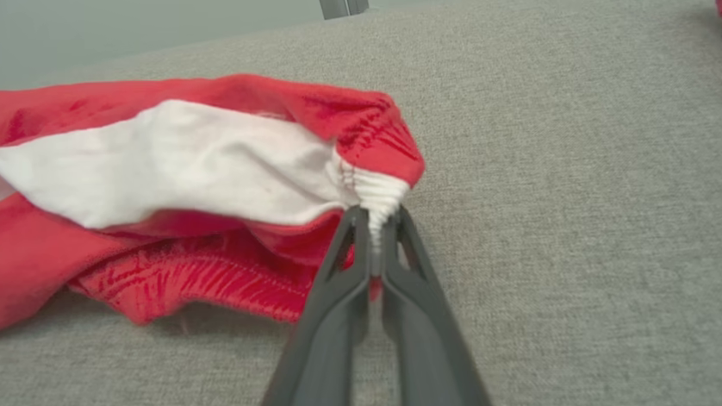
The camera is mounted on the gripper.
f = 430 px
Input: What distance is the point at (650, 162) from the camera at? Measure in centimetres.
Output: 15.8 centimetres
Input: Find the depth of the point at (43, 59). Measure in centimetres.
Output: 66.6 centimetres
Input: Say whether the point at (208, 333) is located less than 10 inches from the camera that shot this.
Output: Yes
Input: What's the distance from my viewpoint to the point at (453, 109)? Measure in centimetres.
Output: 20.0 centimetres
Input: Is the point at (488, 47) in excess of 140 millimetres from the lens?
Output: Yes
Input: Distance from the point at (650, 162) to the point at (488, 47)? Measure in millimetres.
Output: 111 millimetres
